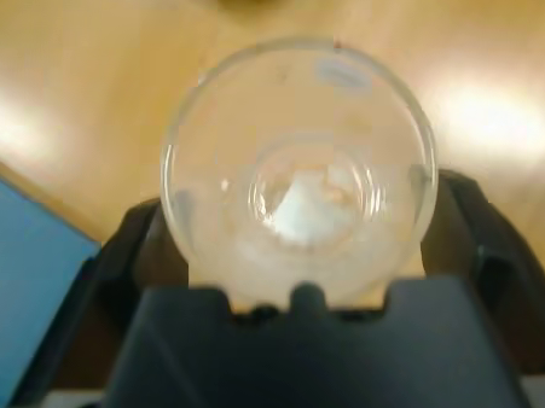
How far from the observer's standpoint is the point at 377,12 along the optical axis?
0.224m

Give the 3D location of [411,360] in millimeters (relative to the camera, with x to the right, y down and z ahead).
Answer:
(18, 20, 45)

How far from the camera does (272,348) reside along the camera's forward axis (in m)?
0.049

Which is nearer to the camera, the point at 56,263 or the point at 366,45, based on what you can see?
the point at 366,45

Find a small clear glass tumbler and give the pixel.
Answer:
(301, 165)

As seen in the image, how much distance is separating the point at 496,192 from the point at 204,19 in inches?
8.71

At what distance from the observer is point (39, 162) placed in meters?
0.279

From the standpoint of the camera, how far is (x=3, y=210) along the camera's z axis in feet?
0.937

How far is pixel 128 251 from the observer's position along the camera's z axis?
0.090 m

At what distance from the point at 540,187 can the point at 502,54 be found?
0.279 feet

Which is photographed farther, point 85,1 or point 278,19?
point 85,1

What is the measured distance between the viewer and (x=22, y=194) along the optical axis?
28.1 centimetres

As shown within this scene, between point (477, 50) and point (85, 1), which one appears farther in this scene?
point (85, 1)

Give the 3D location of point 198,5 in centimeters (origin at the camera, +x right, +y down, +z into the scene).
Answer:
(-4.9, -13.4, 24.8)

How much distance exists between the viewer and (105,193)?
0.883 ft

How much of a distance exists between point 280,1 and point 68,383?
240 millimetres

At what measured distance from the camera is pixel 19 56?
0.911 ft

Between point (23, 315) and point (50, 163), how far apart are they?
117 mm
